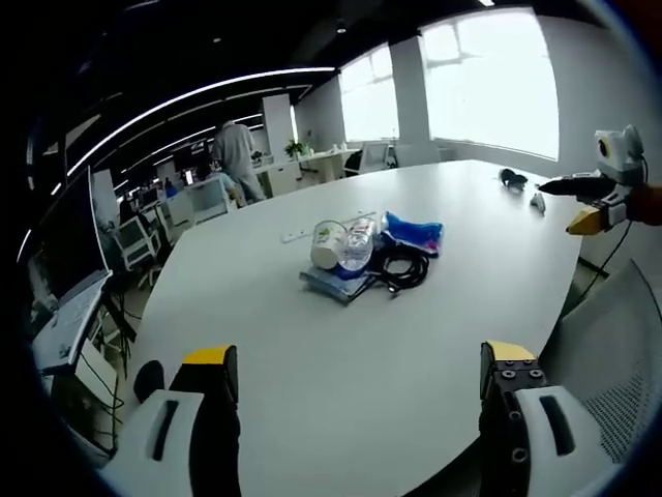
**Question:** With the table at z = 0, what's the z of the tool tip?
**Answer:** The drop is 13.4 centimeters.

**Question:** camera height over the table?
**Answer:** The camera is at 24.0 centimeters.

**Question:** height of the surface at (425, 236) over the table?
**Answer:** It's 2.5 centimeters up.

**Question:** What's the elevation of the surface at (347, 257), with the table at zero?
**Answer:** Its height is 3.5 centimeters.

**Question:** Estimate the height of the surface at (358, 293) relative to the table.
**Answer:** It's 0.0 centimeters up.

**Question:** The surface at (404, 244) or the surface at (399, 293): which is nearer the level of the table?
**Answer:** It's the surface at (399, 293).

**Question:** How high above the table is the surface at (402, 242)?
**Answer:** It's 2.5 centimeters up.

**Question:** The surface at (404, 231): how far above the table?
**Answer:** It's 3.2 centimeters up.

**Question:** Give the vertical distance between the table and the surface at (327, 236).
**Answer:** It's 6.6 centimeters up.

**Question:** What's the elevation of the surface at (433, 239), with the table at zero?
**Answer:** It's 2.0 centimeters up.

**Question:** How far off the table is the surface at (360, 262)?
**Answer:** Its height is 2.5 centimeters.

